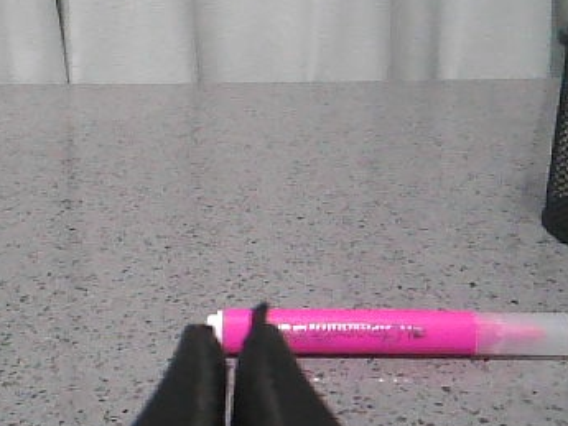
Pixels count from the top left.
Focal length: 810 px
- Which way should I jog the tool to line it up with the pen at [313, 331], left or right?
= right
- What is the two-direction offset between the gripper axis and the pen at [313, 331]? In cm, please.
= right 3.2; down 9.3
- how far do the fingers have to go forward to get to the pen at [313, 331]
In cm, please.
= 15.6
